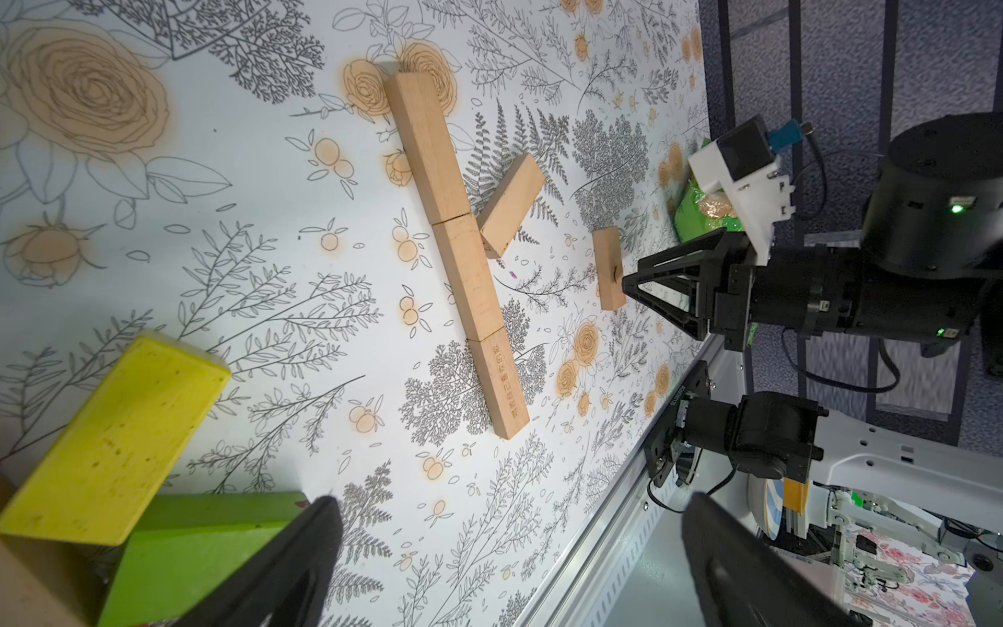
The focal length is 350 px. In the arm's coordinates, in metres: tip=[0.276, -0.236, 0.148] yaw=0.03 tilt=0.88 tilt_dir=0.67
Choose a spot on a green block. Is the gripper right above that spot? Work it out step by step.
Green block: pixel (196, 534)
Spot straight below the gripper: (340, 416)
Offset right in the picture ≈ -0.059 m
Offset up in the picture ≈ -0.024 m
Picture right, in the arm's axes = (cos(yaw), sin(yaw)) = (cos(0.03), sin(0.03)) = (1.000, 0.030)
Picture up, in the arm's axes = (-sin(yaw), cos(yaw)) = (-0.030, 1.000)
Move = offset right × picture right + offset up × picture up = -0.059 × (1.000, 0.030) + (-0.024) × (-0.030, 1.000) = (-0.058, -0.026) m
Target = tip + move = (0.276, -0.236) + (-0.058, -0.026) = (0.218, -0.262) m
Distance to move = √((-0.058)² + (-0.026)²) = 0.064 m
Lined up (within 0.02 m)? 0.064 ≥ 0.02, so no
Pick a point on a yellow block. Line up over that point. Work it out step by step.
Yellow block: pixel (89, 490)
Spot straight below the gripper: (340, 416)
Offset right in the picture ≈ -0.084 m
Offset up in the picture ≈ 0.000 m
Picture right, in the arm's axes = (cos(yaw), sin(yaw)) = (cos(0.03), sin(0.03)) = (1.000, 0.030)
Picture up, in the arm's axes = (-sin(yaw), cos(yaw)) = (-0.030, 1.000)
Move = offset right × picture right + offset up × picture up = -0.084 × (1.000, 0.030) + 0.000 × (-0.030, 1.000) = (-0.084, -0.003) m
Target = tip + move = (0.276, -0.236) + (-0.084, -0.003) = (0.192, -0.239) m
Distance to move = √((-0.084)² + (-0.003)²) = 0.084 m
Already lined up (within 0.02 m)? 0.084 ≥ 0.02, so no
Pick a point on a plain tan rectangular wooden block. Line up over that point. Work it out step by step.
Plain tan rectangular wooden block: pixel (503, 214)
Spot straight below the gripper: (340, 416)
Offset right in the picture ≈ 0.099 m
Offset up in the picture ≈ 0.114 m
Picture right, in the arm's axes = (cos(yaw), sin(yaw)) = (cos(0.03), sin(0.03)) = (1.000, 0.030)
Picture up, in the arm's axes = (-sin(yaw), cos(yaw)) = (-0.030, 1.000)
Move = offset right × picture right + offset up × picture up = 0.099 × (1.000, 0.030) + 0.114 × (-0.030, 1.000) = (0.096, 0.117) m
Target = tip + move = (0.276, -0.236) + (0.096, 0.117) = (0.372, -0.119) m
Distance to move = √(0.096² + 0.117²) = 0.151 m
Already lined up (within 0.02 m)? 0.151 ≥ 0.02, so no
